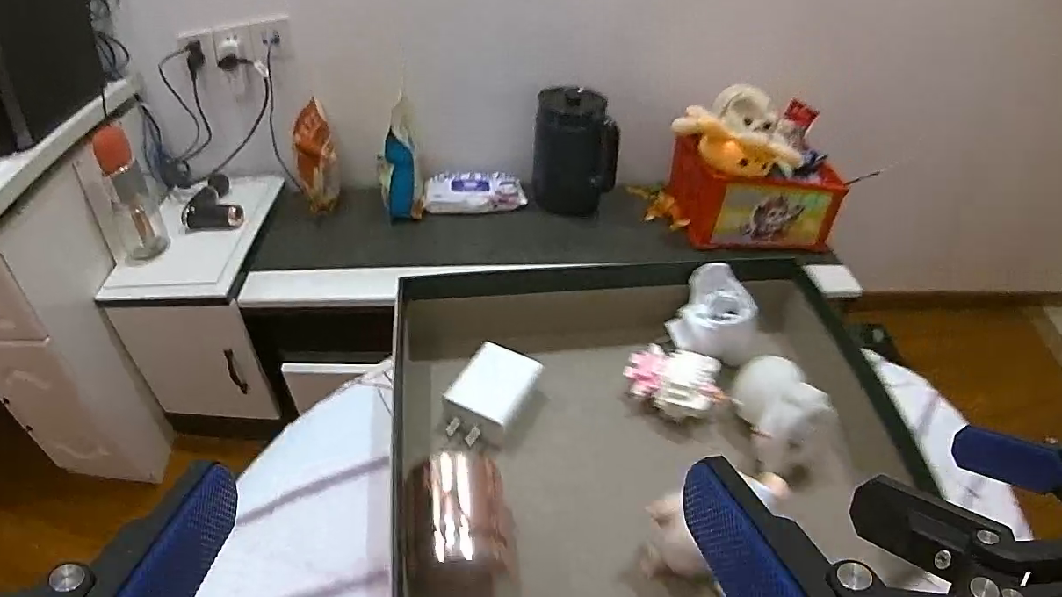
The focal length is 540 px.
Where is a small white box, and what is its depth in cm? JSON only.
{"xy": [494, 384], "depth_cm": 30.2}
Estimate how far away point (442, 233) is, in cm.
100.4
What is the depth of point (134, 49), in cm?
92.0
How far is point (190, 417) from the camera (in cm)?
110.9
